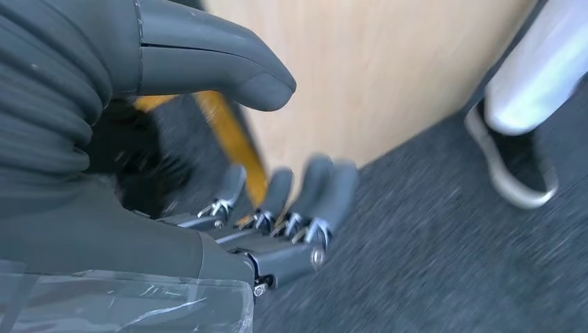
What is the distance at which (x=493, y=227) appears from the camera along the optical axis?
0.72 metres

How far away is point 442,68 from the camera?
60.0 cm

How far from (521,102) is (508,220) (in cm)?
31.0

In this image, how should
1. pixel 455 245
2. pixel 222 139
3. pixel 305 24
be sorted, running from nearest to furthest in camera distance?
pixel 305 24 < pixel 455 245 < pixel 222 139

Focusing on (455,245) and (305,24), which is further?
(455,245)

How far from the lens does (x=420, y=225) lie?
749mm

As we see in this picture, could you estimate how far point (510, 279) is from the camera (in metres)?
0.67

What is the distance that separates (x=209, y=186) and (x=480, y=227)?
728 mm

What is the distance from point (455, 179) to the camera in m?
0.79

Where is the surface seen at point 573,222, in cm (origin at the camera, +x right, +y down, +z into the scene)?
(67.4, 12.5, 71.0)

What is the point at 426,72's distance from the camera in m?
0.58

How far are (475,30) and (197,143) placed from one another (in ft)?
2.53

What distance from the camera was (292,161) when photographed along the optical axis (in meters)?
0.58

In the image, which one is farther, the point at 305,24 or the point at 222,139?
the point at 222,139

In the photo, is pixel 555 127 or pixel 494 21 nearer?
pixel 494 21

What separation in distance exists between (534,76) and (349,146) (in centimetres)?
35.7

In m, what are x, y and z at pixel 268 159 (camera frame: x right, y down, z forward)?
(-0.043, -0.019, 0.529)

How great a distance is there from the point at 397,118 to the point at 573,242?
0.50 m

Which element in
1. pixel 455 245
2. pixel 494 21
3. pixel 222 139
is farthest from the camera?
pixel 222 139

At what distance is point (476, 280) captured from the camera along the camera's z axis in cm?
67.8

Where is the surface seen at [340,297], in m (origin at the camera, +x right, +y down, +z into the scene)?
(0.110, 0.297, 0.698)

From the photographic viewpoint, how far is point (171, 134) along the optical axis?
96.7 cm

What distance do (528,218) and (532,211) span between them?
0.077 ft
